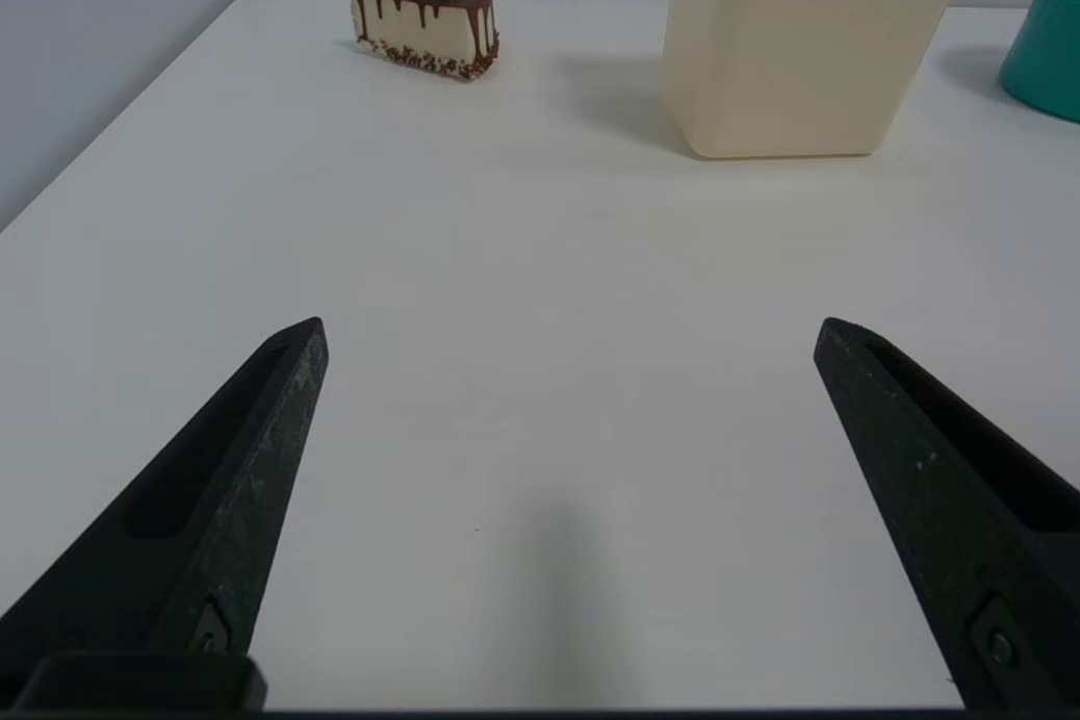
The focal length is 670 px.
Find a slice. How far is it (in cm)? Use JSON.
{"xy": [425, 25], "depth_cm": 42.4}
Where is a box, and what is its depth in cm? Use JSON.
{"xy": [799, 69], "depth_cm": 32.8}
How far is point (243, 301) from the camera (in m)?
0.278
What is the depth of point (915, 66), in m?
0.336
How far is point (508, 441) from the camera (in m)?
0.228
